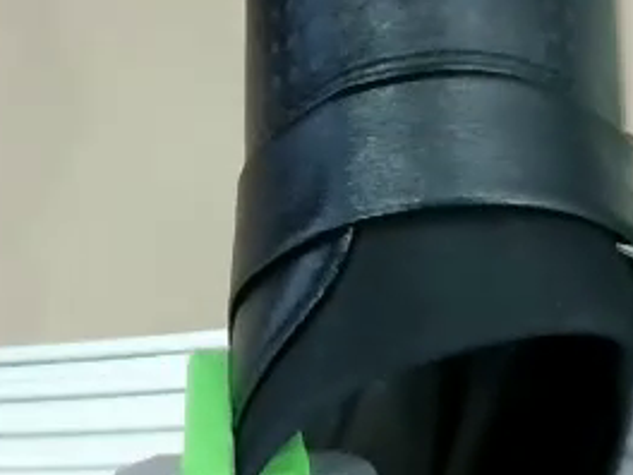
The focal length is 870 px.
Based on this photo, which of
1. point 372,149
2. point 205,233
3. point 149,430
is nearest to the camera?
point 372,149

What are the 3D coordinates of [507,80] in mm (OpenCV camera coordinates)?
(27, -22, 120)

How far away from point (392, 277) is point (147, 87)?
373 millimetres

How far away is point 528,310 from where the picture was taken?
111 mm

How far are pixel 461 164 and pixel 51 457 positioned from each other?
2.059 ft

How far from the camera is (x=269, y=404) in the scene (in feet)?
0.388

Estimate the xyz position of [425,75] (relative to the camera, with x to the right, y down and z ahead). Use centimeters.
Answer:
(1.5, -2.2, 12.0)

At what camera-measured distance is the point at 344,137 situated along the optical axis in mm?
120

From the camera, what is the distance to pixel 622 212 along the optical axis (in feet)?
0.392

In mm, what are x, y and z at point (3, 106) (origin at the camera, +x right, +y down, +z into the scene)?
(-179, -74, 474)

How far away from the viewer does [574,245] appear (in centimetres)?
11.5

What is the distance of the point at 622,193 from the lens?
0.121m

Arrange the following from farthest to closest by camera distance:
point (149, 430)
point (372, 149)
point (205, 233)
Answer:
point (149, 430), point (205, 233), point (372, 149)

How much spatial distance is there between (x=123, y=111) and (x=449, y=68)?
371 mm

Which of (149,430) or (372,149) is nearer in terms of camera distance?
(372,149)

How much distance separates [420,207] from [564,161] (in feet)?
0.072

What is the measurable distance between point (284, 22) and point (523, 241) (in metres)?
0.051

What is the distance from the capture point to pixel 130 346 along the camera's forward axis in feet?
2.097

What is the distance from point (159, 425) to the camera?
64.8cm

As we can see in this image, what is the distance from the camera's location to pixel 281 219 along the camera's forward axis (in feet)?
0.404

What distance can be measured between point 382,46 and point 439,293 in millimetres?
37

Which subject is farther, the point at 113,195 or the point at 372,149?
the point at 113,195
